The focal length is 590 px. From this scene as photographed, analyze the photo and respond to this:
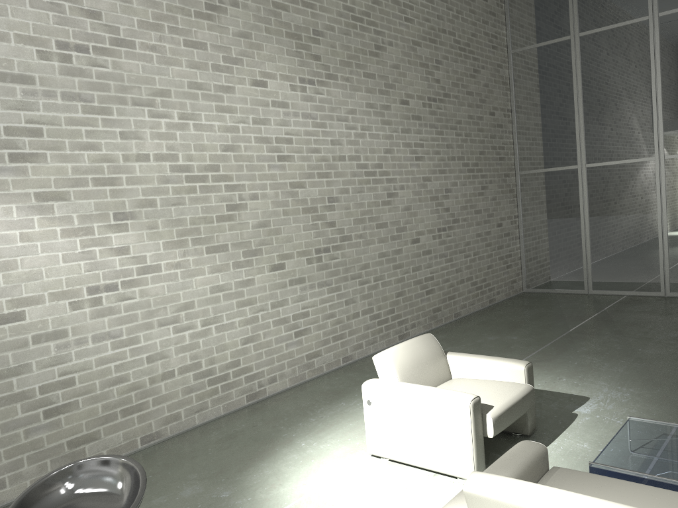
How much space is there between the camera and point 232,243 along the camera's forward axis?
5261 millimetres

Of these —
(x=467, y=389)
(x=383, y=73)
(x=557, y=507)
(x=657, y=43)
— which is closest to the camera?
(x=557, y=507)

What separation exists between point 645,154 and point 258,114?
6.00 metres

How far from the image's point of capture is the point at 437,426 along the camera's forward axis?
11.9 feet

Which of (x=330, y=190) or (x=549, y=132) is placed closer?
(x=330, y=190)

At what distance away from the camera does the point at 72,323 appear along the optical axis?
417cm

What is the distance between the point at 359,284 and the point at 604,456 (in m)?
3.72

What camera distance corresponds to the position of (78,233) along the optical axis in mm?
4211

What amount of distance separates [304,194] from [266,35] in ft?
5.13

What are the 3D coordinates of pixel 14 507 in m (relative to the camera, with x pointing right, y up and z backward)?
(-1.07, -0.83, -1.93)

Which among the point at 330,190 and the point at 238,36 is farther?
the point at 330,190

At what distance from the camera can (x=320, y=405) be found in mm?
5197

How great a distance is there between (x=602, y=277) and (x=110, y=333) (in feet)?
24.5

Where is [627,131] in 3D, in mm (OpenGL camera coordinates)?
(4238, 1796, -8630)

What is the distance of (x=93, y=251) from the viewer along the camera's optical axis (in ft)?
14.1

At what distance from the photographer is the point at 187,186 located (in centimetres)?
491

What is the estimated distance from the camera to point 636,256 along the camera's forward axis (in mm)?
8752

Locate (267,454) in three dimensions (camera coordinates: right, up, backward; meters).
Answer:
(-0.52, -1.45, -4.26)

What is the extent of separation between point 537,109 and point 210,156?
6297 millimetres

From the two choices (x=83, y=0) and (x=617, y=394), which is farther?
(x=617, y=394)

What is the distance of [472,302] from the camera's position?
8.63 m

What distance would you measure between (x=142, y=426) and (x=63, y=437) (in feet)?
2.02

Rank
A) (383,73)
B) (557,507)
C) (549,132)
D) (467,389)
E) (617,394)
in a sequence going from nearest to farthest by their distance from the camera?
(557,507), (467,389), (617,394), (383,73), (549,132)
